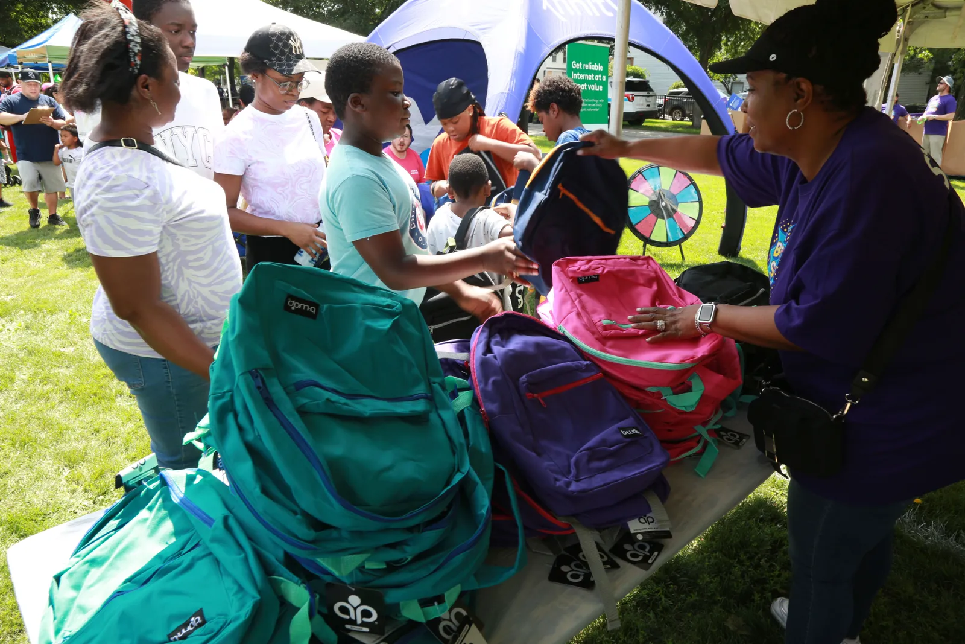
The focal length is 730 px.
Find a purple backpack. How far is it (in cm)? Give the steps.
Location: (562, 427)
Edges: (485, 323), (629, 519)
Size in pixels = sqrt((629 - 485)^2 + (519 - 323)^2) = 243 px
Actual size: about 38.9 cm
Depth = focal length * actual size / size in pixels = 730 * 38.9 / 243 = 116.9 cm
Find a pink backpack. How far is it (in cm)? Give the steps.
Location: (637, 362)
Edges: (566, 258), (716, 455)
Size in pixels = sqrt((716 - 566)^2 + (455 - 258)^2) = 248 px
Actual size: about 44.8 cm
Depth = focal length * actual size / size in pixels = 730 * 44.8 / 248 = 131.9 cm
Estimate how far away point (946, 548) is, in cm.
182.3
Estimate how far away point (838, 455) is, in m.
1.07
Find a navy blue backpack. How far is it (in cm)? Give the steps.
Location: (569, 209)
Edges: (529, 280), (601, 159)
Size in pixels = sqrt((601 - 529)^2 + (280 - 159)^2) = 141 px
Actual size: about 28.0 cm
Depth = focal length * actual size / size in pixels = 730 * 28.0 / 141 = 145.0 cm
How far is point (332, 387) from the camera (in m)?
0.99
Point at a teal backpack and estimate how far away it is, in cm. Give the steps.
Location: (352, 439)
Edges: (248, 277), (453, 599)
Size in pixels = sqrt((453 - 248)^2 + (599 - 277)^2) = 382 px
Actual size: about 50.7 cm
Depth = focal length * actual size / size in pixels = 730 * 50.7 / 382 = 96.9 cm
